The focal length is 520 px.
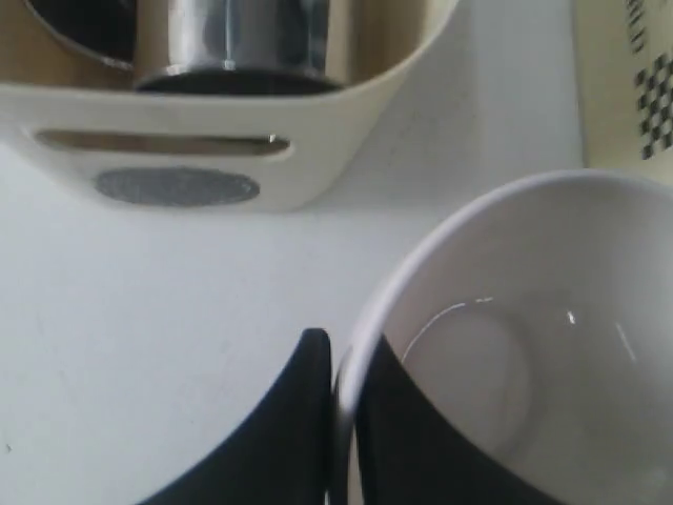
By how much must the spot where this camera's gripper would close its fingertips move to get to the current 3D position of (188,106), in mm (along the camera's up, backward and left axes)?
(63, -15, 39)

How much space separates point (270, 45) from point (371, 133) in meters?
0.162

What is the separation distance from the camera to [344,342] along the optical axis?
10.7 centimetres

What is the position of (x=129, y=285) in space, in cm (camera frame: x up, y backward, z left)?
(-2.9, -26.7, 10.5)

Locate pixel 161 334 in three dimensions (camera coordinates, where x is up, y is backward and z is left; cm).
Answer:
(-5.3, -26.4, 8.8)

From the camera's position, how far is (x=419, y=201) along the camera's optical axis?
0.990 feet

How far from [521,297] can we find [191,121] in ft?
0.362

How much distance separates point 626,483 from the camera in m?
0.150

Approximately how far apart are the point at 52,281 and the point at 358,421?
22.2 cm

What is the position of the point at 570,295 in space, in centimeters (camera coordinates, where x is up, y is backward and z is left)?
(-2.0, -15.7, -7.1)

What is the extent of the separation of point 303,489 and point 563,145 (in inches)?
12.21

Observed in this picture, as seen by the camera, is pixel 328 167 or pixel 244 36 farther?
pixel 328 167

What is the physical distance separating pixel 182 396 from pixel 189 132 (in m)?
0.158

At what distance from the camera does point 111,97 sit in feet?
0.422

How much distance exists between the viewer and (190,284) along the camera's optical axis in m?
0.272

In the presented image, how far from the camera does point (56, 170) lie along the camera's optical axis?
19.3 centimetres

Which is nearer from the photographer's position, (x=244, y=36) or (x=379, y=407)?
(x=379, y=407)

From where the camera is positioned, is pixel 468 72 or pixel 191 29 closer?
pixel 191 29

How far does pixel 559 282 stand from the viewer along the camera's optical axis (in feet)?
0.510

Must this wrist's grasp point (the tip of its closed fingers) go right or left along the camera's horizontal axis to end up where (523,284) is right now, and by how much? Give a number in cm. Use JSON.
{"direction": "right", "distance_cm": 5.5}

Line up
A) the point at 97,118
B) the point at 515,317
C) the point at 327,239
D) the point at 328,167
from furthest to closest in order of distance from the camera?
1. the point at 327,239
2. the point at 328,167
3. the point at 515,317
4. the point at 97,118

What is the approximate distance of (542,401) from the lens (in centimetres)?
16.3

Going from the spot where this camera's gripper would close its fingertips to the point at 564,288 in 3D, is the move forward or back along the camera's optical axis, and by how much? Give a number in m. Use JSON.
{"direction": "forward", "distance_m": 0.037}

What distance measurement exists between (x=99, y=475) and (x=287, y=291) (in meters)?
0.122

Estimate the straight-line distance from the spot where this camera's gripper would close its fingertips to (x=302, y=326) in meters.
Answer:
0.158

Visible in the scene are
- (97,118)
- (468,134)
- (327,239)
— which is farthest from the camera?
(468,134)

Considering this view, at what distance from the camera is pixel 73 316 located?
254mm
